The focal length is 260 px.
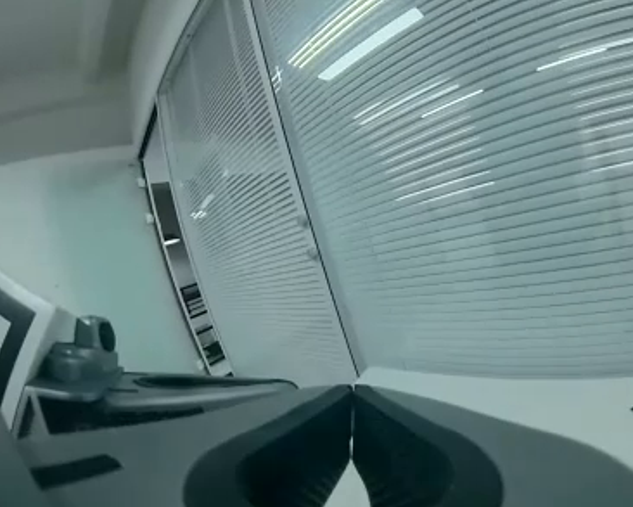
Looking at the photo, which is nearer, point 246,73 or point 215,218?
point 246,73

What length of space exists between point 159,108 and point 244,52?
3.097 feet

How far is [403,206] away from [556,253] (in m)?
0.304

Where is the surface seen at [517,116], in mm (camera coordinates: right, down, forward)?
(316, -229, 317)

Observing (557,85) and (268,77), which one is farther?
(268,77)

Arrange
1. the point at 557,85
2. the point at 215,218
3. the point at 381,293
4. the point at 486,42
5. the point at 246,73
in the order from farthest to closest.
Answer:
the point at 215,218
the point at 246,73
the point at 381,293
the point at 486,42
the point at 557,85

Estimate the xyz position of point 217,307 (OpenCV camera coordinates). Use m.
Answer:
(-0.537, 0.282, 1.367)

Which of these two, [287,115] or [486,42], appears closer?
[486,42]

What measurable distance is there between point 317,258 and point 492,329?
0.460 m

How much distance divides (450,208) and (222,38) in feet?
3.406

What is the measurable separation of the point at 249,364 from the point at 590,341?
1.342 meters

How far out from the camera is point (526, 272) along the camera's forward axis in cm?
36.4

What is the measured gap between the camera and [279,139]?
0.700 m

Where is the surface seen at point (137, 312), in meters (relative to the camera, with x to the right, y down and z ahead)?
(-1.462, 0.457, 1.931)

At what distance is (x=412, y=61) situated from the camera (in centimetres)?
41.6

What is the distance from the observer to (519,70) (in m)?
0.291

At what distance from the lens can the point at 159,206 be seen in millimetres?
2195

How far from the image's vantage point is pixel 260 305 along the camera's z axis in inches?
39.85

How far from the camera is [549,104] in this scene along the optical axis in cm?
27.6

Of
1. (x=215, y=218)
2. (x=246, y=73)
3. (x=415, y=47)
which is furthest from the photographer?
(x=215, y=218)

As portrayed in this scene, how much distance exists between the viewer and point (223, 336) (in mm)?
1422

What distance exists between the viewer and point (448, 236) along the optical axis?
0.460 m

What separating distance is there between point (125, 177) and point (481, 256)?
8.364ft
